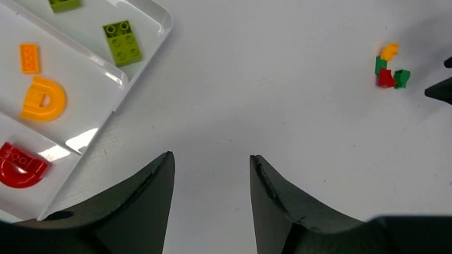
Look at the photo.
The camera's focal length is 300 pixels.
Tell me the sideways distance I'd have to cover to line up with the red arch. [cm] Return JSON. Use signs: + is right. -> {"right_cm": -20.9}
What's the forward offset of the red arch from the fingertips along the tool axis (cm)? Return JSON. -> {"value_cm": 8.3}
